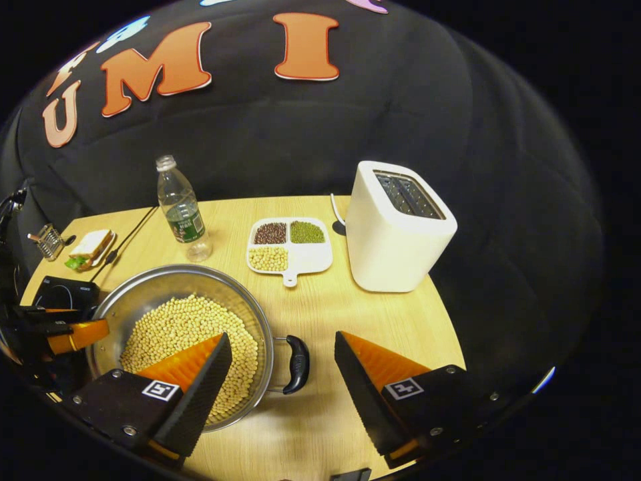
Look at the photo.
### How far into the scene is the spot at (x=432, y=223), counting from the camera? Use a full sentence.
The distance between the lens and the spot at (x=432, y=223) is 0.245 meters.

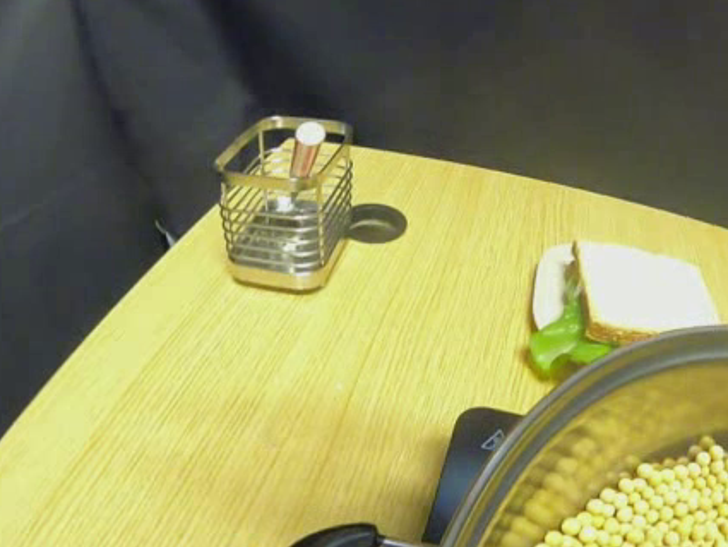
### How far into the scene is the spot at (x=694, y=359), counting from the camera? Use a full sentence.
The distance between the lens and the spot at (x=694, y=359) is 0.175 meters.

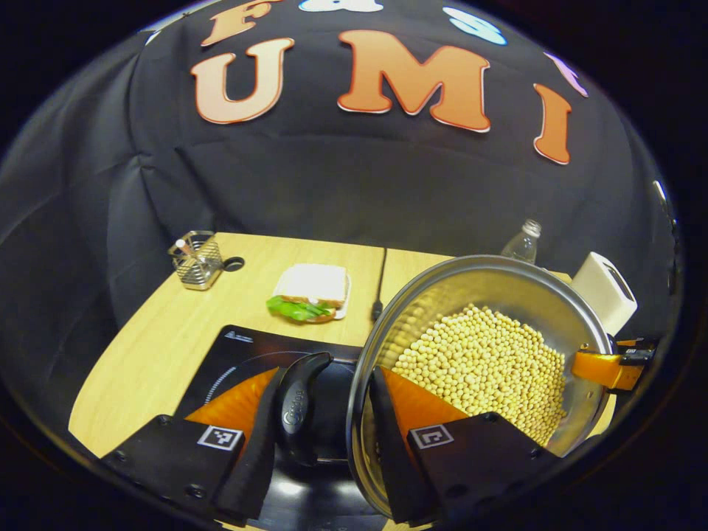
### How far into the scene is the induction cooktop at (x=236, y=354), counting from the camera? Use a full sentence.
The distance between the lens and the induction cooktop at (x=236, y=354) is 0.287 meters.

